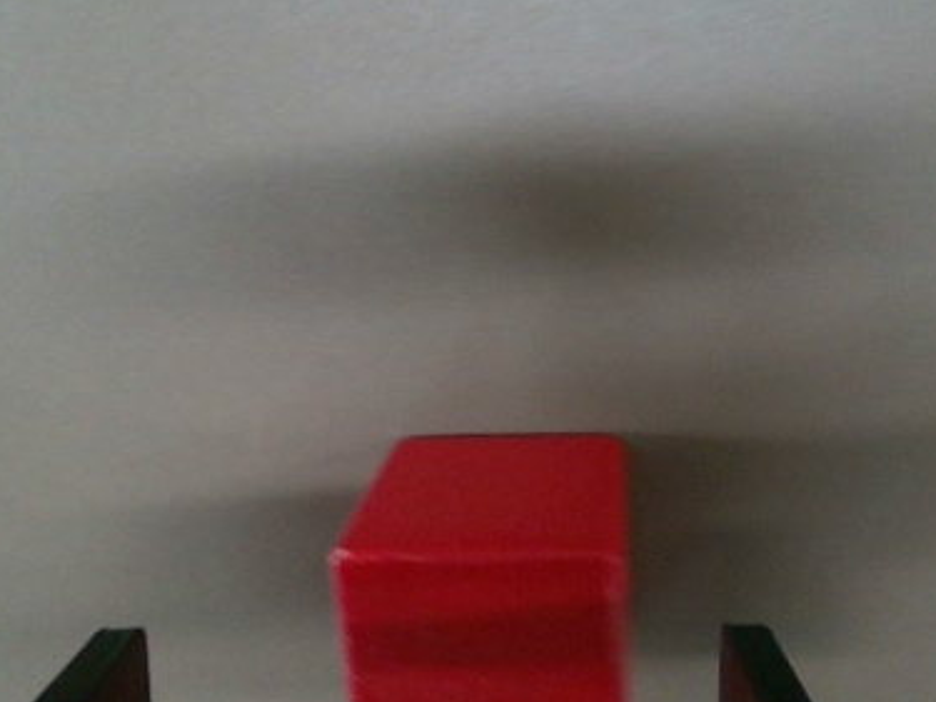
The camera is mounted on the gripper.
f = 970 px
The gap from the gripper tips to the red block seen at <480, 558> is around 19 mm.
